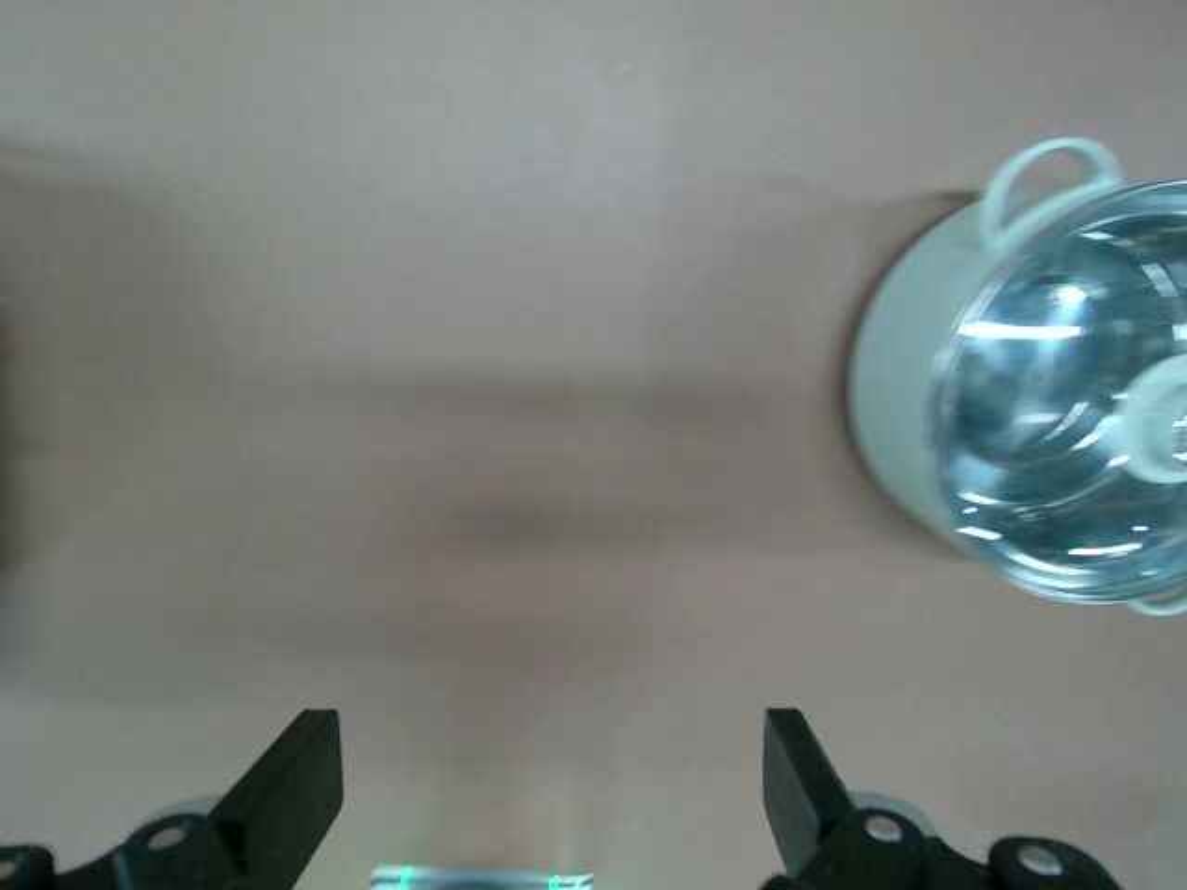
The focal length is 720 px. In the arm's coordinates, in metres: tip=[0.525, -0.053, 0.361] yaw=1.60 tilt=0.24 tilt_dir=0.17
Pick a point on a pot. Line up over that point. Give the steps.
Pot: at (1037, 392)
Spot straight below the gripper: (566, 378)
Error right in the picture ≈ 0.314 m
Error up in the picture ≈ -0.006 m
Picture right, in the arm's axes = (cos(yaw), sin(yaw)) = (cos(1.60), sin(1.60)) = (-0.029, 1.000)
Picture up, in the arm's axes = (-sin(yaw), cos(yaw)) = (-1.000, -0.029)
Move = error right * picture right + error up * picture up = 0.314 * (-0.029, 1.000) + (-0.006) * (-1.000, -0.029) = (-0.003, 0.314) m
Goal = tip + move = (0.525, -0.053) + (-0.003, 0.314) = (0.522, 0.261) m
Length of the move = sqrt((-0.003)^2 + 0.314^2) = 0.314 m
Lined up already (within 0.02 m)? 0.314 >= 0.02, so no
